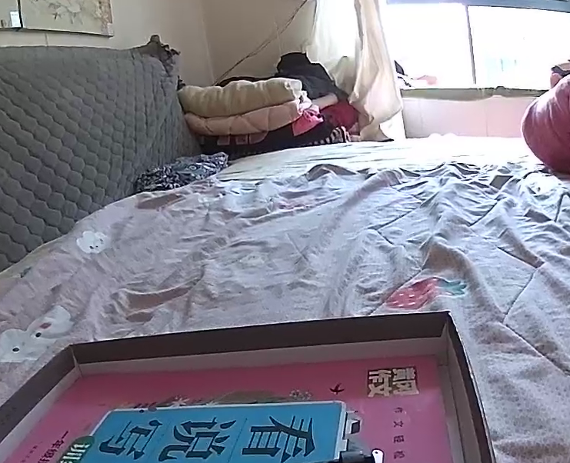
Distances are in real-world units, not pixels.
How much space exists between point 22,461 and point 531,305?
16.02 inches

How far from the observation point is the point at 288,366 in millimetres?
317

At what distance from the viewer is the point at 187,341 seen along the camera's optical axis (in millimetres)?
340

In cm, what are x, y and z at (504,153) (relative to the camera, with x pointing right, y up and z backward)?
(54.4, 22.6, -110.9)

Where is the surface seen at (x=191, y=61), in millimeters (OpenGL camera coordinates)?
(-545, 1022, -2633)

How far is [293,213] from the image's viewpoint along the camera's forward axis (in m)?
0.750

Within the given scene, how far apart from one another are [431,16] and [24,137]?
3.045m

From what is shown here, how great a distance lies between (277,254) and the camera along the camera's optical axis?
0.573 m

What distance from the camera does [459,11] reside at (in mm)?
3135

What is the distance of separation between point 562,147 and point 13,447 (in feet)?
3.385

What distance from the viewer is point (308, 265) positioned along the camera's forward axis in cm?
50.8

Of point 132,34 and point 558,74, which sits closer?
point 132,34

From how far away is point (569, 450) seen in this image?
18.8 cm

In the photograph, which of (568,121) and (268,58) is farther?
(268,58)

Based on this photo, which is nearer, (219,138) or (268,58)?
(219,138)

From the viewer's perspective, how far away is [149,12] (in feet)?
7.265

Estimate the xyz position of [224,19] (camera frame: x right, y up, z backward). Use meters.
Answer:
(-0.398, 1.382, -2.806)

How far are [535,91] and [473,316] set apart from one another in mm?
2867

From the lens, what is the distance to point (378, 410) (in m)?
0.250

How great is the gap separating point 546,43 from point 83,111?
3211mm

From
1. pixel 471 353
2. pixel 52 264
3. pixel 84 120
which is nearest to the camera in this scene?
pixel 471 353

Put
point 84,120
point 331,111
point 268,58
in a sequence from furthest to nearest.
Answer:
point 268,58, point 331,111, point 84,120

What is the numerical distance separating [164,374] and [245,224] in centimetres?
40.0
